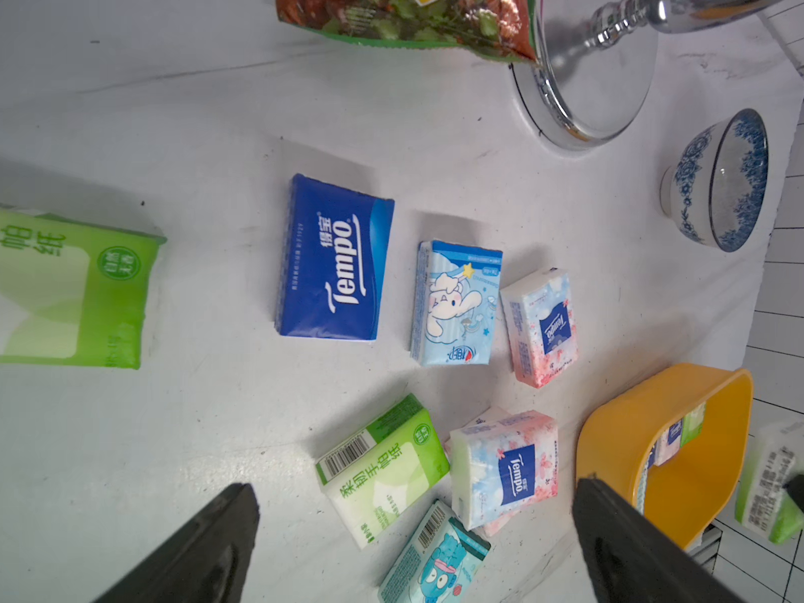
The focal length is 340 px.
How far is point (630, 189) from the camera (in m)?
0.328
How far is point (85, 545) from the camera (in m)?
0.149
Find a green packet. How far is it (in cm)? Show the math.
Location: (28, 287)
Endpoints: (30, 362), (35, 214)
Span in pixels = √((35 − 30)² + (362 − 214)²) = 148 px
Actual span ≈ 5.0 cm
Distance from the camera = focal length × actual span / span in pixels = 340 × 5.0 / 148 = 11.5 cm
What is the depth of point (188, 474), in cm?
16.6
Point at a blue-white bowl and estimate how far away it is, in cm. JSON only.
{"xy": [712, 191], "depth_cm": 34.6}
